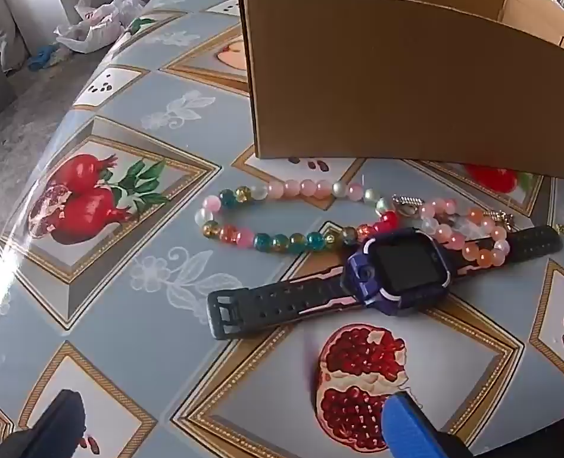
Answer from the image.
### Report the point-to-point distance between the surface at (388,323) and the surface at (55,307). (in inches) Digits only.
6.7

### If you stretched a string from the surface at (55,377) straight to the purple-cased watch at (398,270), how long would it be in inches? Digits only.
6.9

### Compared with the tabletop at (133,229), is the purple-cased watch at (398,270) closer to the camera?
Yes

### is the surface at (55,377) closer than 3 inches to the camera
No

### What's the depth to the surface at (55,307) in inches? Digits only.
6.4

### Checking: how far is the surface at (231,128) from my camera right now in inches? Digits only.
9.3

